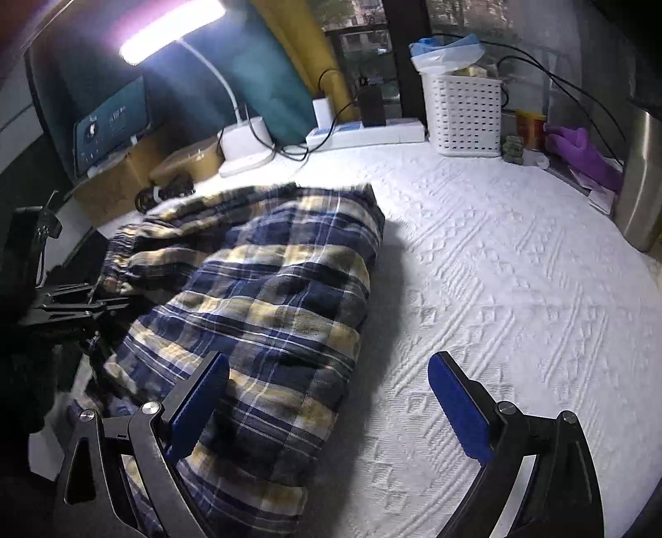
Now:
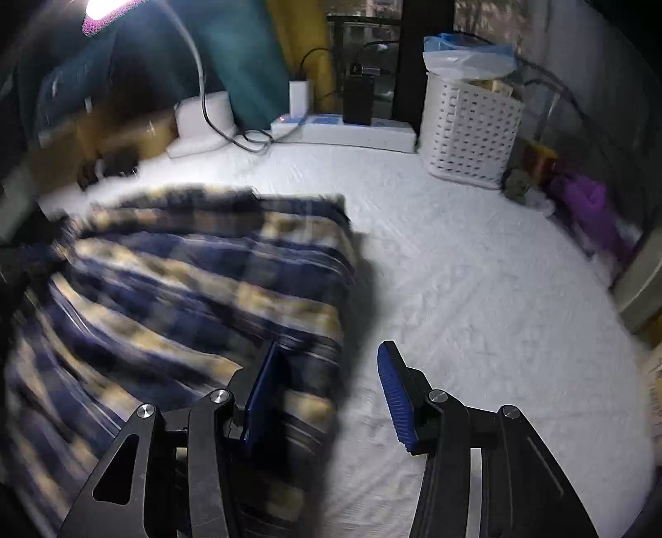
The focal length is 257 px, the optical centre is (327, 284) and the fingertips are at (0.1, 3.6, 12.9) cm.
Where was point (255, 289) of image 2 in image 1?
[296, 247]
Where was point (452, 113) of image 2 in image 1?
[445, 101]
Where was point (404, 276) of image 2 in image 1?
[428, 221]
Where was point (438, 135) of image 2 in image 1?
[439, 121]
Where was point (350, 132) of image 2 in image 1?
[371, 133]
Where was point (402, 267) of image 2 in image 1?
[425, 216]
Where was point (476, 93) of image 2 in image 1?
[459, 81]
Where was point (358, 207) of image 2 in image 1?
[387, 186]
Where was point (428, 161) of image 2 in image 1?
[436, 144]
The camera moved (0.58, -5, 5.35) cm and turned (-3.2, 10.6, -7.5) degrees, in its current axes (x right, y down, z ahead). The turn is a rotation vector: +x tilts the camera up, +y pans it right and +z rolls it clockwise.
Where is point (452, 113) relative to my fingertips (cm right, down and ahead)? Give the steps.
In image 1: (445, 101)
Lens distortion: too large to triangulate
Estimated depth ≈ 18.1 cm
Right of the camera ≈ 11.8 cm
Down from the camera ≈ -16.2 cm
Offset = (right, down, depth) - fingertips = (11.8, -16.2, 18.1) - (0.1, 3.6, 12.9) = (11.7, -19.8, 5.2) cm
Between the fingers? no
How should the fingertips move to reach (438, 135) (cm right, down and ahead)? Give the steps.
In image 1: (439, 121)
Lens distortion: too large to triangulate
Estimated depth ≈ 20.8 cm
Right of the camera ≈ 11.1 cm
Down from the camera ≈ -15.0 cm
Offset = (right, down, depth) - fingertips = (11.1, -15.0, 20.8) - (0.1, 3.6, 12.9) = (11.0, -18.6, 7.9) cm
Between the fingers? no
